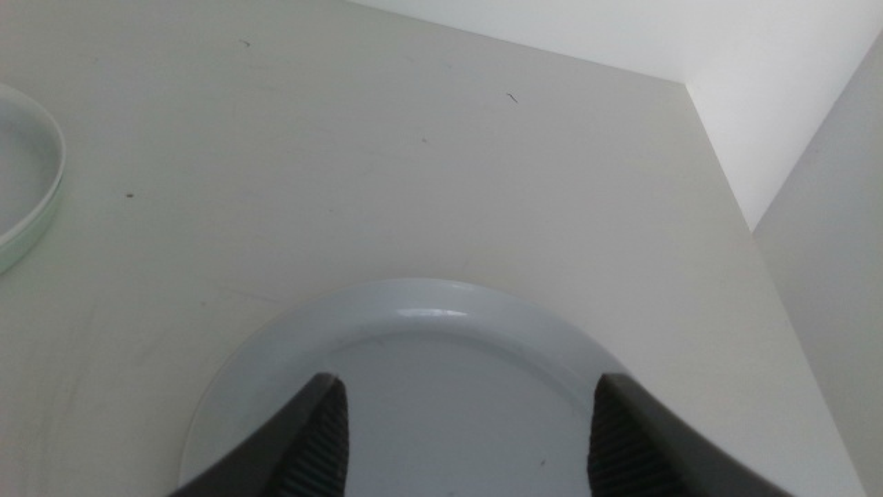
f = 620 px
how far the mint green bowl near (28, 187) from gripper fingers
Reply in plain English.
Answer:
The distance separating the mint green bowl near (28, 187) from the fingertips is 30.3cm.
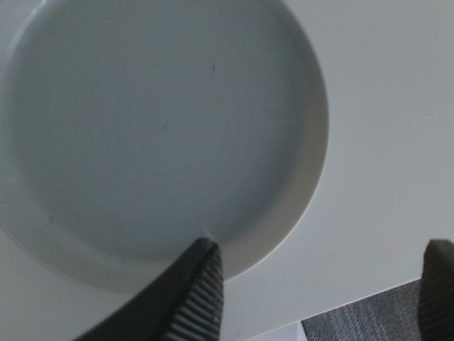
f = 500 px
how far the grey-blue bowl near (147, 107) from gripper fingers
Reply in plain English.
Answer:
The distance separating the grey-blue bowl near (147, 107) from the fingertips is 18.6cm.
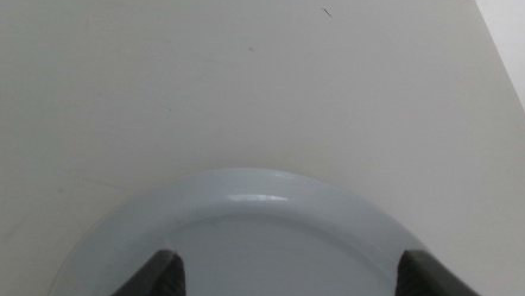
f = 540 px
how far the pale grey-blue bowl near (278, 256) from gripper fingers
Reply in plain English.
Answer:
The distance separating the pale grey-blue bowl near (278, 256) from the fingertips is 15.6cm.
